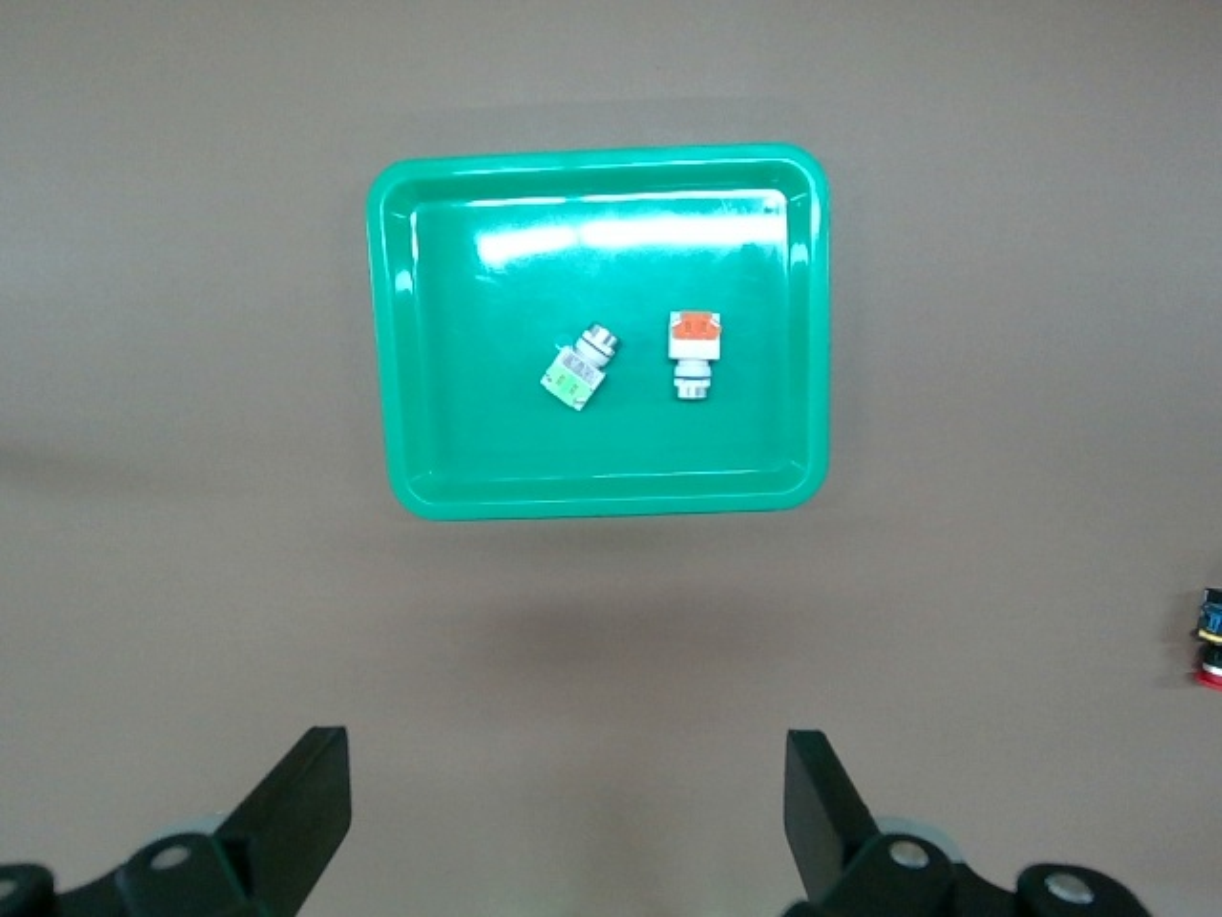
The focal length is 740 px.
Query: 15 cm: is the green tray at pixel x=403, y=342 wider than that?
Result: yes
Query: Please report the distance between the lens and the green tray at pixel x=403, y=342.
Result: about 552 mm
